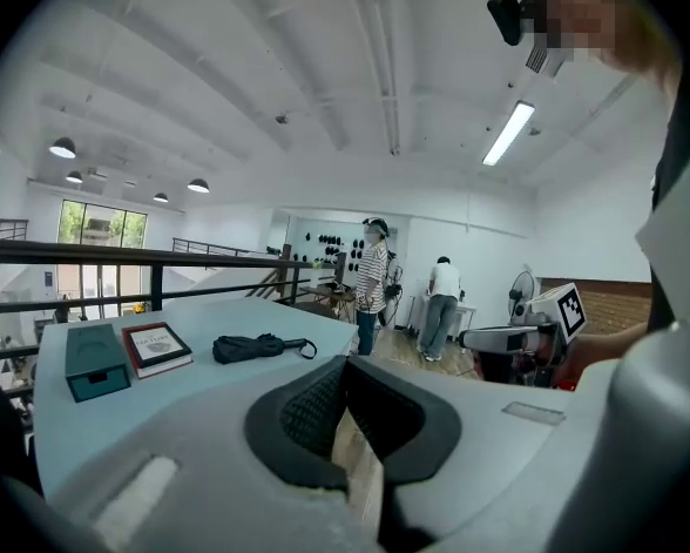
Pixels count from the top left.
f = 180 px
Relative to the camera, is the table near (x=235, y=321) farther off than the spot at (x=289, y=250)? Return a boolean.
false

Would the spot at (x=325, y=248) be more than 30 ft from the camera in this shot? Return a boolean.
false

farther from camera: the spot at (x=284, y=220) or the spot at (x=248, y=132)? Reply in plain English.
The spot at (x=284, y=220) is the more distant one.

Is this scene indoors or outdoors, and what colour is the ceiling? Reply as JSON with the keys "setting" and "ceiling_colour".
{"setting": "indoors", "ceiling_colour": "white"}

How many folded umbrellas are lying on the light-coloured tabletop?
There is one folded umbrella on the tabletop.

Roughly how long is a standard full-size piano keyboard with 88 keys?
A standard 88-key piano keyboard is roughly 1.2 metres long.

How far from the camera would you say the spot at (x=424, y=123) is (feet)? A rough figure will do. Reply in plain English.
It's 7 ft away.

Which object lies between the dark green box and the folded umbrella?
a book

